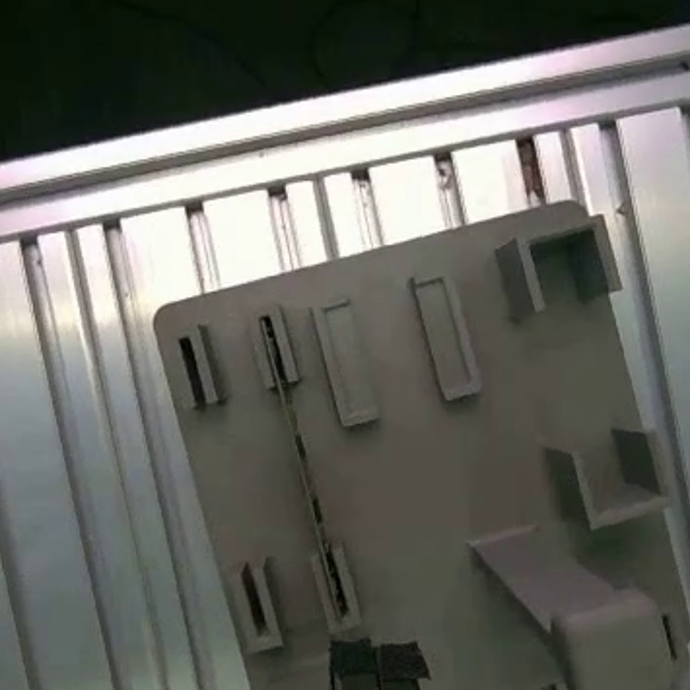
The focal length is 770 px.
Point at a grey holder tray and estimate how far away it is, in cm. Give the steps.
Location: (486, 465)
Edges: (214, 551), (654, 437)
Apparent span = √((654 - 214)² + (551 - 437)²) = 455 px
Physical span ≈ 20.0 cm
Depth = focal length · physical span / apparent span = 770 · 20.0 / 455 = 33.8 cm
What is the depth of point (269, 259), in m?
0.362
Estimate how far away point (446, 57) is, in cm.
115.6
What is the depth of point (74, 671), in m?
0.366
